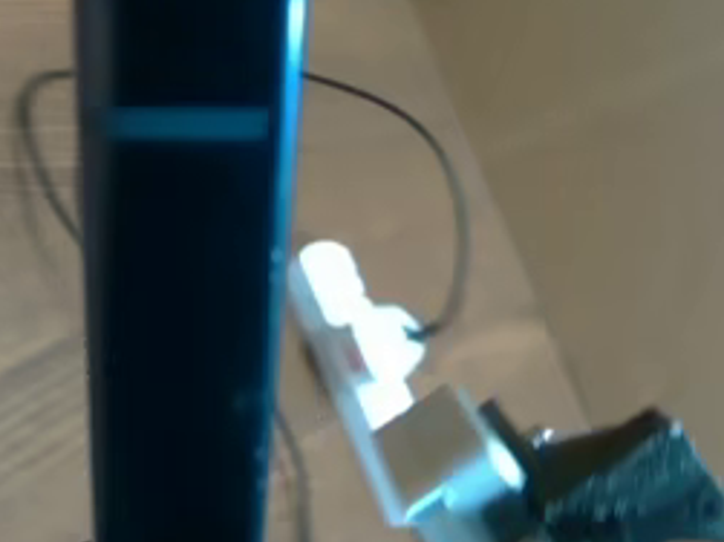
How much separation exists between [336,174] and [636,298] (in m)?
0.366

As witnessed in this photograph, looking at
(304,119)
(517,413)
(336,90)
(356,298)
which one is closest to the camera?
(356,298)

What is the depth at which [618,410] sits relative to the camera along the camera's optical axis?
39.92 inches

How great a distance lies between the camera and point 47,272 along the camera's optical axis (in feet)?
1.629

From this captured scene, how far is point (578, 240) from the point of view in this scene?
997 mm

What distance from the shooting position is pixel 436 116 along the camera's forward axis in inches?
38.51

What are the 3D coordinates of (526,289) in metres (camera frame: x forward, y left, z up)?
(1.004, -0.161, -0.019)

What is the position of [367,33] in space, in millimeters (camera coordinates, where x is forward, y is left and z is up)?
(915, -2, 229)

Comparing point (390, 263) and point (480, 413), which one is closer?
point (480, 413)

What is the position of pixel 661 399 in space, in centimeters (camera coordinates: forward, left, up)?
(99.3, -28.6, -12.5)

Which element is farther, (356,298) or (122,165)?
(356,298)

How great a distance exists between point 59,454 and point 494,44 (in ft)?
2.262

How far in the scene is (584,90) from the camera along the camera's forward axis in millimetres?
971

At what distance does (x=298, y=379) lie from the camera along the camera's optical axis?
65.2 cm

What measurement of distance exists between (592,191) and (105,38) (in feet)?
3.186

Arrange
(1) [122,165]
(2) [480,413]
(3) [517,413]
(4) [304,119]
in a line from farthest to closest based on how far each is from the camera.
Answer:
1. (3) [517,413]
2. (4) [304,119]
3. (2) [480,413]
4. (1) [122,165]

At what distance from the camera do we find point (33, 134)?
52.1 cm

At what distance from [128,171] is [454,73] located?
1.003 metres

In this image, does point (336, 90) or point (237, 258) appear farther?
point (336, 90)

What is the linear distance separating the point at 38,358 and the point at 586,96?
663 millimetres

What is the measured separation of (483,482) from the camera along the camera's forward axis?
0.191m

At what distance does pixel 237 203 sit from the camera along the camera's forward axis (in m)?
0.048

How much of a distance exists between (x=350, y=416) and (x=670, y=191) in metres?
0.442
